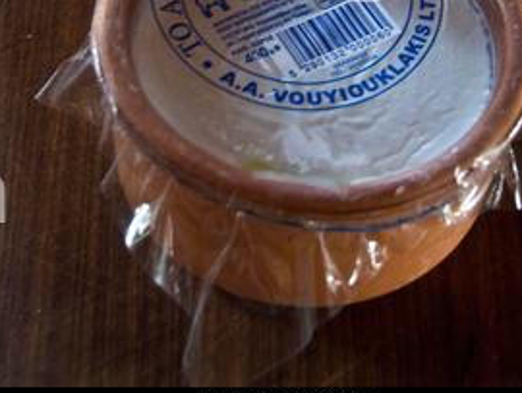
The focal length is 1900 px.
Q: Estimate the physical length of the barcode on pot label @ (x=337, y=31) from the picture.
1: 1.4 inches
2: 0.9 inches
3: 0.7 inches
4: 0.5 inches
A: 1
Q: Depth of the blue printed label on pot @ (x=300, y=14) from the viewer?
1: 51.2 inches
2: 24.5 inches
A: 2
